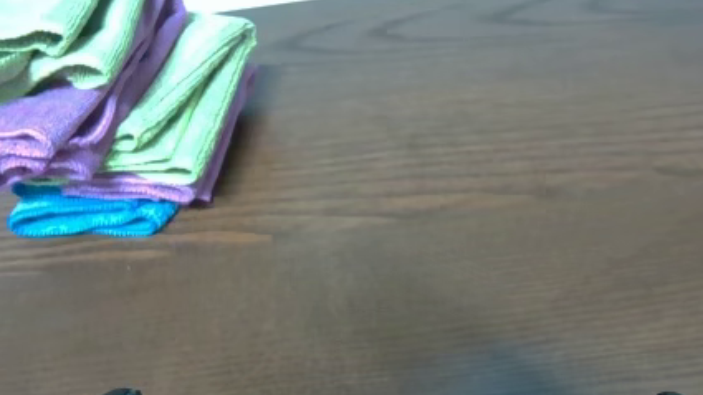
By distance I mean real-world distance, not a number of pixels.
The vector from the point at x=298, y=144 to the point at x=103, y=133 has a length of 5.2 in.
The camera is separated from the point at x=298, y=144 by 15.4 in.
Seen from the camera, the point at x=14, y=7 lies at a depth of 11.3 in.
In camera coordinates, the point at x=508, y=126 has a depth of 14.8 in.
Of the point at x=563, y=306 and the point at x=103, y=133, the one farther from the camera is the point at x=103, y=133.
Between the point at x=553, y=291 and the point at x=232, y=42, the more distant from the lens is the point at x=232, y=42.
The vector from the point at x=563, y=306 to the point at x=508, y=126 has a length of 6.2 in.
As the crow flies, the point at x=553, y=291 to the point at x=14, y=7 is 12.1 in.
